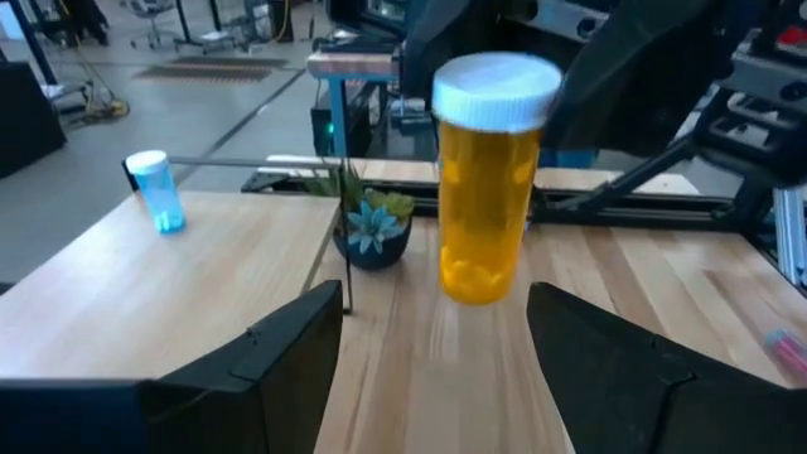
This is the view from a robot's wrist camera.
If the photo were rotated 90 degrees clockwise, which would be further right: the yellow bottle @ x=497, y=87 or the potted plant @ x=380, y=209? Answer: The yellow bottle
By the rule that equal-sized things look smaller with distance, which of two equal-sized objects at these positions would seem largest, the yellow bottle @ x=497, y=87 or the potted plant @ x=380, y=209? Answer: The yellow bottle
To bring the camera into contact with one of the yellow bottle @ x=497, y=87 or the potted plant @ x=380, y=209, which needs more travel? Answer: The potted plant
